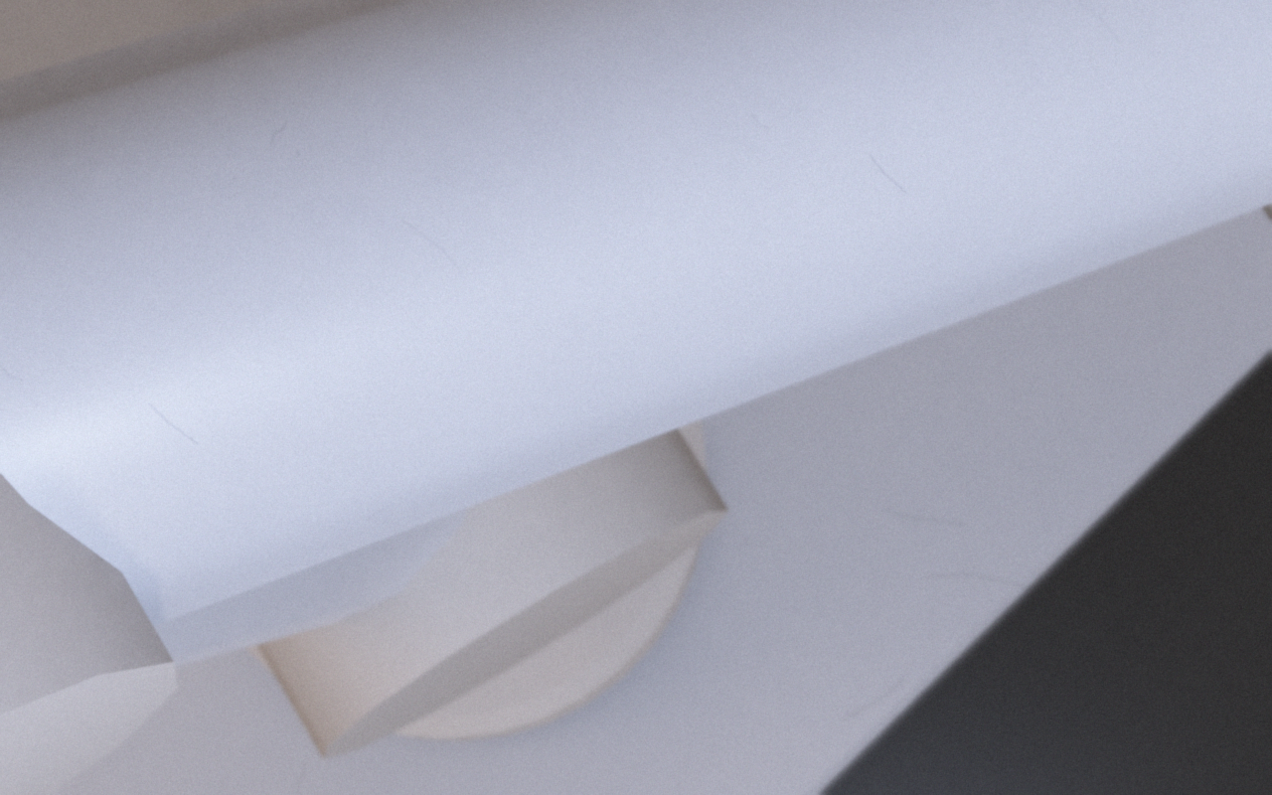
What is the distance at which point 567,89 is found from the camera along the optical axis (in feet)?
0.911

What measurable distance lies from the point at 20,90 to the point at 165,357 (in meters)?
0.037

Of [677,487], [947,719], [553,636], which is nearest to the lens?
[677,487]

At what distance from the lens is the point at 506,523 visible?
1.330ft

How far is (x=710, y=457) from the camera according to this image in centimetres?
55.5

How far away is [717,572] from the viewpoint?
551mm

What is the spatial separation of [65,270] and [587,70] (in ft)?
0.198

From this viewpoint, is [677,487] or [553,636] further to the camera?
[553,636]

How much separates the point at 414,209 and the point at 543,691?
0.257 m

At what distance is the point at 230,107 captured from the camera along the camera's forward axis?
0.270 m

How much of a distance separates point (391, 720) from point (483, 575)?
52mm

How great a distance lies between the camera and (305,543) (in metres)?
0.280

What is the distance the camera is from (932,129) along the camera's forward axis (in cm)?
29.2

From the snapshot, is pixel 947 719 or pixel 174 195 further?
pixel 947 719

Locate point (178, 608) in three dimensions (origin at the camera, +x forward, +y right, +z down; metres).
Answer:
(0.279, -0.049, 0.023)

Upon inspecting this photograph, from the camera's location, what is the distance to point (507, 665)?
0.472 m

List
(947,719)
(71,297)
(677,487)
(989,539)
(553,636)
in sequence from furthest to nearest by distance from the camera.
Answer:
(947,719) → (989,539) → (553,636) → (677,487) → (71,297)

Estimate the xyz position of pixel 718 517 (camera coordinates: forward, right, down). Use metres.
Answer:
(0.444, 0.014, 0.021)

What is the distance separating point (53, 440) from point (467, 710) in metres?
0.266

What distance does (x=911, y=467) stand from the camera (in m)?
0.553

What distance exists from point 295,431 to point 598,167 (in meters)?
0.043

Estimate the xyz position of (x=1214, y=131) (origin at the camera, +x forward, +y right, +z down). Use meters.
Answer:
(0.312, 0.070, -0.032)

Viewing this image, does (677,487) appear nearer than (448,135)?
No
